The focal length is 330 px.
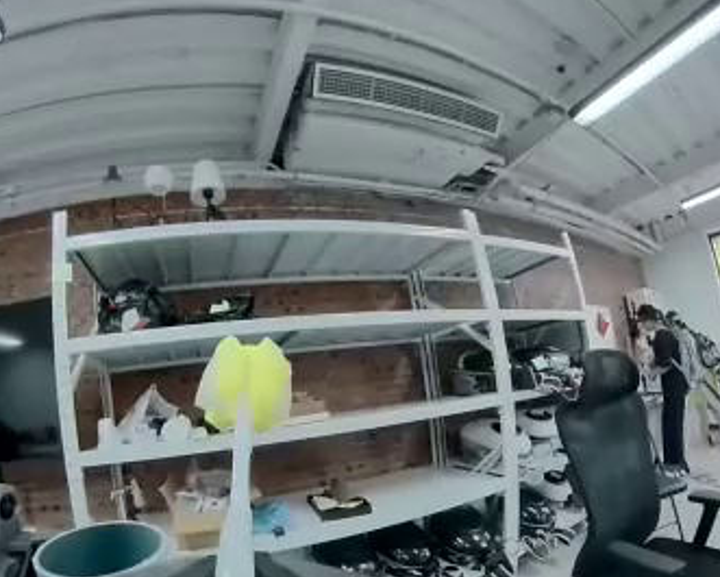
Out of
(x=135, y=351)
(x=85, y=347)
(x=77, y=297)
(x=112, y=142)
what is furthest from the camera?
(x=112, y=142)

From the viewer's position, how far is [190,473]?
114.9cm

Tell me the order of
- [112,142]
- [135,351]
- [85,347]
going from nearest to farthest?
[85,347] → [135,351] → [112,142]

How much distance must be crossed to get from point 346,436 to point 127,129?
2293 millimetres

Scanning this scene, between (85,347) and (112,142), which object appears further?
(112,142)

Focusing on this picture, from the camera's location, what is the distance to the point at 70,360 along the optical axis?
0.82 metres

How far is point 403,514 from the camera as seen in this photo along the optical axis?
1.20m

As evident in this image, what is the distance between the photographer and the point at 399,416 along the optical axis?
4.372 ft

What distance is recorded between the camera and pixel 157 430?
0.96m

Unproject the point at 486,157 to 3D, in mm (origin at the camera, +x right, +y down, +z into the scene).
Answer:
(892, -915, 2450)

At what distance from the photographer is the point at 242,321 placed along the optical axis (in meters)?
1.13

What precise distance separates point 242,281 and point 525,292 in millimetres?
2308

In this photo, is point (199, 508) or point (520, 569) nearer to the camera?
point (199, 508)

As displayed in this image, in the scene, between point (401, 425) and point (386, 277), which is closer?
point (401, 425)

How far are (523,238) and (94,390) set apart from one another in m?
3.58

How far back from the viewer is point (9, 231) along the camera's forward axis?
1314 mm

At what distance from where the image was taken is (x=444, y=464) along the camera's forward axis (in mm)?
1947

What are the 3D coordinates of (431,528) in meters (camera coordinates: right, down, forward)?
(0.473, 1.213, 1.523)

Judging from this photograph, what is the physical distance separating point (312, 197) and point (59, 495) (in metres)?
2.40

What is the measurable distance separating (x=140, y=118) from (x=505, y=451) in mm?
2683

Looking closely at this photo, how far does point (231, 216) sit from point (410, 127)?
119.2 cm

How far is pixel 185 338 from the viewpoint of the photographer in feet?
3.38

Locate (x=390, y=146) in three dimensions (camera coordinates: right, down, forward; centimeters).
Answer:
(21.2, -86.5, 215.6)
